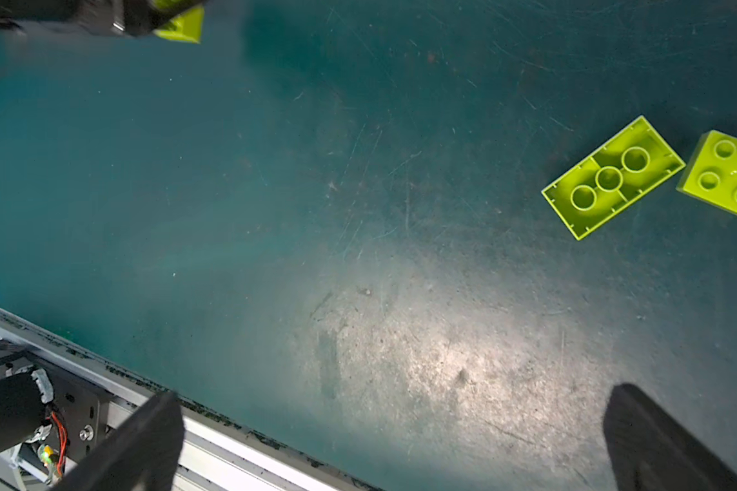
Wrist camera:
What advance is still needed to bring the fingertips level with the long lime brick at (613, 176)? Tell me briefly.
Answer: Approx. 16 cm.
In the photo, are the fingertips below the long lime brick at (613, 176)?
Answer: Yes.
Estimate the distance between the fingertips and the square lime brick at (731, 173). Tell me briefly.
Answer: Approximately 22 cm.
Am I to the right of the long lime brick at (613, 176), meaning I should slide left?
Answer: no
